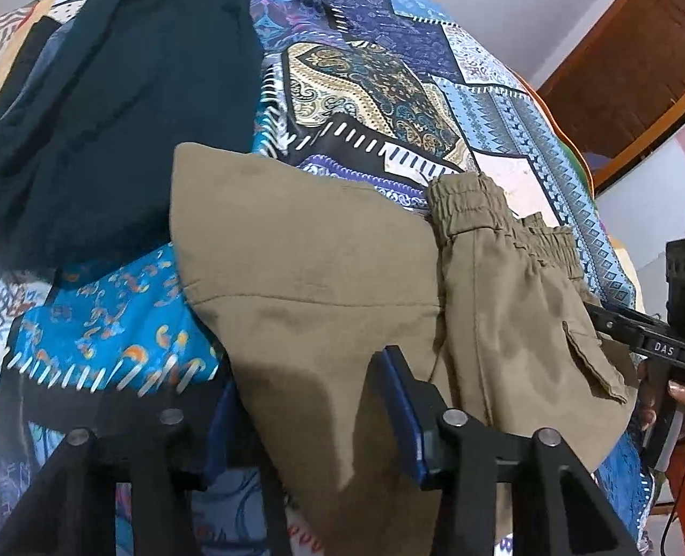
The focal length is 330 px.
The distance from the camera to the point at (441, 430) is 7.5 cm.
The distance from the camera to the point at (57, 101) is 14.0 cm.
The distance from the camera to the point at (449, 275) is 15.1 cm.
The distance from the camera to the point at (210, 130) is 19.9 cm.
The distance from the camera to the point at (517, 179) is 34.9 cm.
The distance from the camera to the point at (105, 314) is 17.2 cm.
